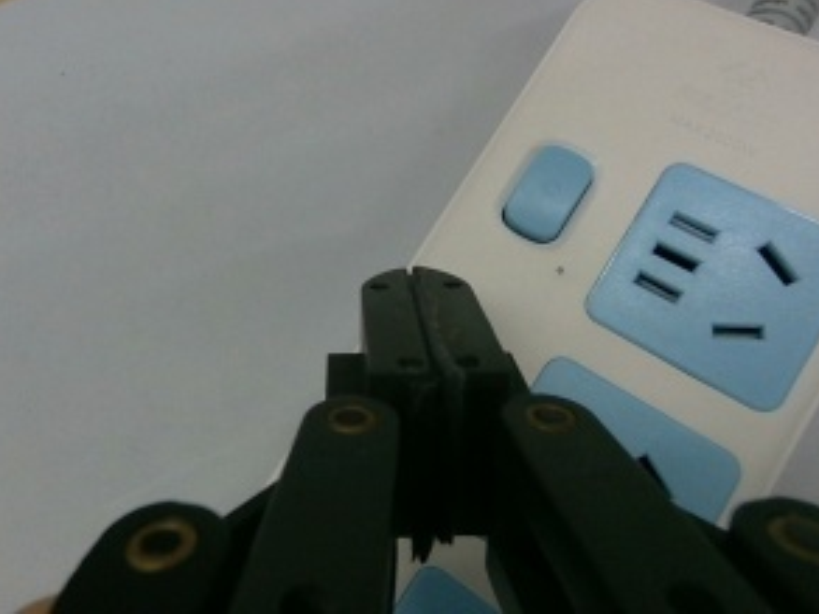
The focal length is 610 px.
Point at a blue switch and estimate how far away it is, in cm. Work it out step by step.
Position in the image: (545, 192)
Opposite edges: (519, 234), (572, 152)
Size in the image = √((572 − 519)² + (234 − 152)²) = 98 px
Real size ≈ 1.8 cm
Depth = focal length × real size ÷ size in the image = 610 × 1.8 ÷ 98 = 11.2 cm
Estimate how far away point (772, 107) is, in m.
0.109
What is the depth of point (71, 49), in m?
0.193
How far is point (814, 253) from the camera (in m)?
0.101
